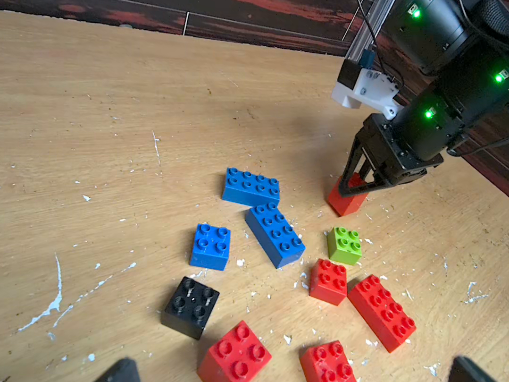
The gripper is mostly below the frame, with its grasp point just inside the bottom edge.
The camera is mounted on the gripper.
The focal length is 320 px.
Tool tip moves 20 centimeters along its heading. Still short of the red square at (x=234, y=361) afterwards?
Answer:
No.
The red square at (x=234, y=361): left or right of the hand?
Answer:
left
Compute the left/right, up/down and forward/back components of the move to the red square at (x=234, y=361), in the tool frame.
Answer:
Left: 3.1 centimeters / down: 9.7 centimeters / forward: 7.3 centimeters.
